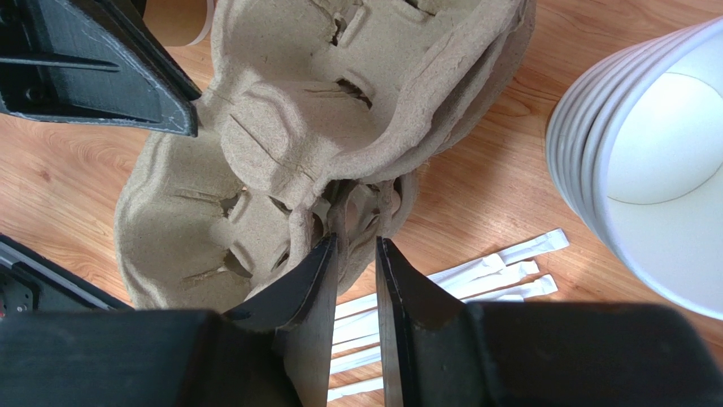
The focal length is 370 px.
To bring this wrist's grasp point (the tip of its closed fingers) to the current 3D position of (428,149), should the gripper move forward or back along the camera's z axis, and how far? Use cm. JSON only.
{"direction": "back", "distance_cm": 2.5}

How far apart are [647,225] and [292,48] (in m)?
0.179

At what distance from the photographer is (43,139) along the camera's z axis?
0.416 meters

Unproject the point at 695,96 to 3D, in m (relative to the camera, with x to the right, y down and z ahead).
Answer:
(0.151, -0.047, 0.161)

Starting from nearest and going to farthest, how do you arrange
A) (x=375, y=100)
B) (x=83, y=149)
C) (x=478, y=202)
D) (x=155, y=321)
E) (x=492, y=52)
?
(x=155, y=321) → (x=492, y=52) → (x=375, y=100) → (x=478, y=202) → (x=83, y=149)

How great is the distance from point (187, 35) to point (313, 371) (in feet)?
1.026

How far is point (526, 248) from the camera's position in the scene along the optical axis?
28.2cm

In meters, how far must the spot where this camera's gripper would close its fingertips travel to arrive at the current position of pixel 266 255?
0.058

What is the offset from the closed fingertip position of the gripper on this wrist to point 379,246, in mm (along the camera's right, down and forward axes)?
(9, -1, -19)

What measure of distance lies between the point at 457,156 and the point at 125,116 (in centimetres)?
21.9

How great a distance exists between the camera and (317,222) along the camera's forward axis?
0.459 feet

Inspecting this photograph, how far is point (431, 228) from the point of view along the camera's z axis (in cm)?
30.4

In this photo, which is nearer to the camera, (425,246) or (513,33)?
(513,33)

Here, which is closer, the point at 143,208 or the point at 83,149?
the point at 143,208

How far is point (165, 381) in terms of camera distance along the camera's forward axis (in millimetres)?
30

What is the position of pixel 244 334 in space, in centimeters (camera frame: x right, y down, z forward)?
(-1.3, 1.6, 4.3)

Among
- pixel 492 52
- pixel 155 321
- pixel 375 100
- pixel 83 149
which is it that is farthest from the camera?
pixel 83 149

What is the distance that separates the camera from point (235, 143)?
0.454ft

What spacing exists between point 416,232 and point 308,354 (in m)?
0.243

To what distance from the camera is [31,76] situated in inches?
6.08

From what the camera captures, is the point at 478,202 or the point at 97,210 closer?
the point at 478,202

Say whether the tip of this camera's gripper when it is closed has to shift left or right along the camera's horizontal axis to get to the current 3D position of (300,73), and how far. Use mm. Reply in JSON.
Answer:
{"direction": "left", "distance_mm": 24}

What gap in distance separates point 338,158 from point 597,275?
251 mm

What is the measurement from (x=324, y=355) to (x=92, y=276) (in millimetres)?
478

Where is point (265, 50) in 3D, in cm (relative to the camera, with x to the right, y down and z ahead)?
(-3.9, -6.4, 15.3)

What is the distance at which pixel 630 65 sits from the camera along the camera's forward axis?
4.55 inches

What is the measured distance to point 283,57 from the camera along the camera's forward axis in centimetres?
15.8
